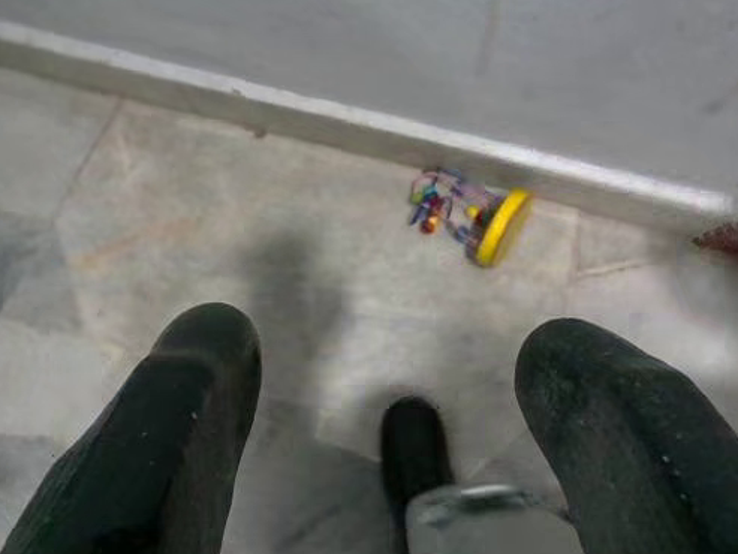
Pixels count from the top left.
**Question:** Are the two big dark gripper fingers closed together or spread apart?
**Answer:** They are spread apart, with a wide gap between them.

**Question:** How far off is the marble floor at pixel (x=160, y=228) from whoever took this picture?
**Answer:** It's roughly 27.7 inches from the lens.

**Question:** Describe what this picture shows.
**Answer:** Dark gripper fingers reach over a pale, stone-like floor where a small colourful object with a yellow disc-shaped part lies beside a grey raised edge.

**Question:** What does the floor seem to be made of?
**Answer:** Marble or similar stone

